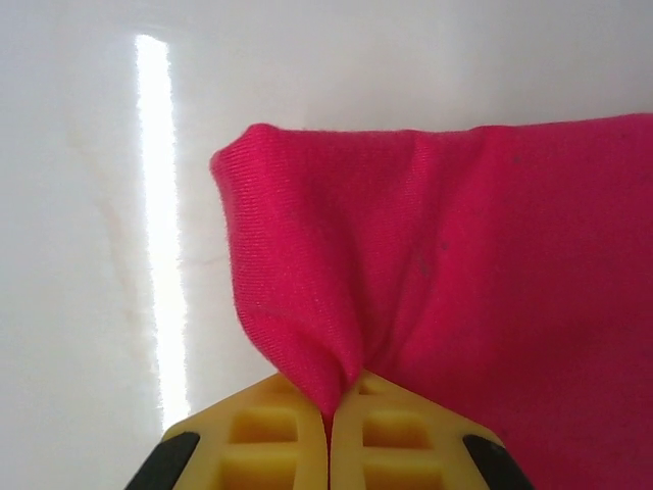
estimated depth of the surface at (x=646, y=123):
4.5 in
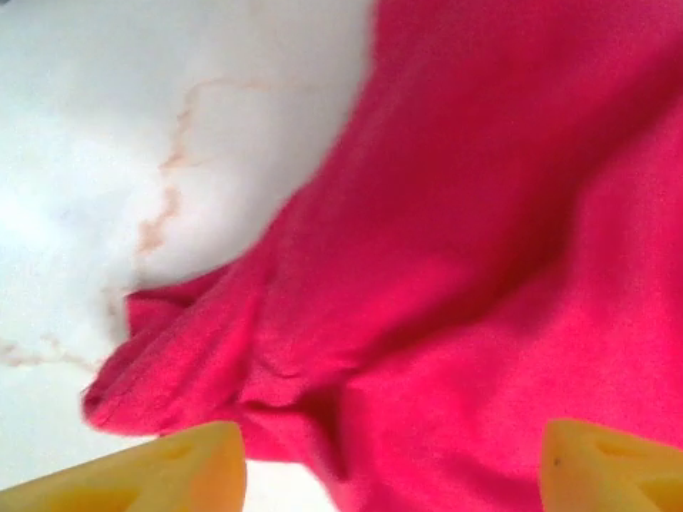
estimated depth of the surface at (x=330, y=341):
4.9 in
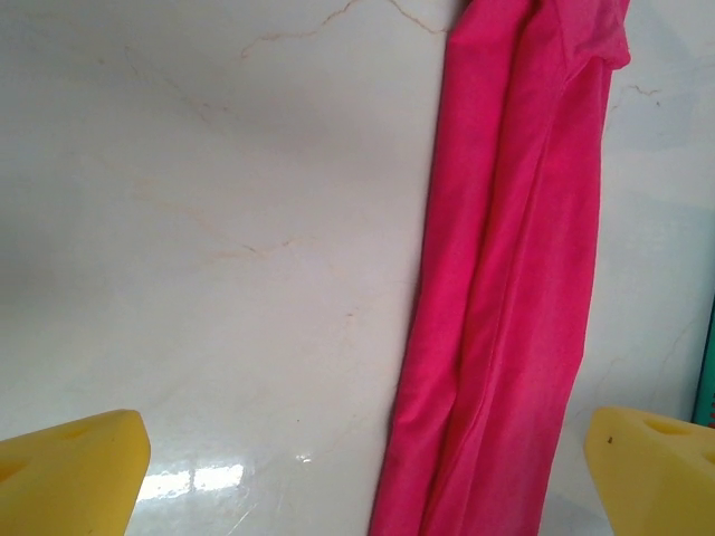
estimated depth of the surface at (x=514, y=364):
9.4 in
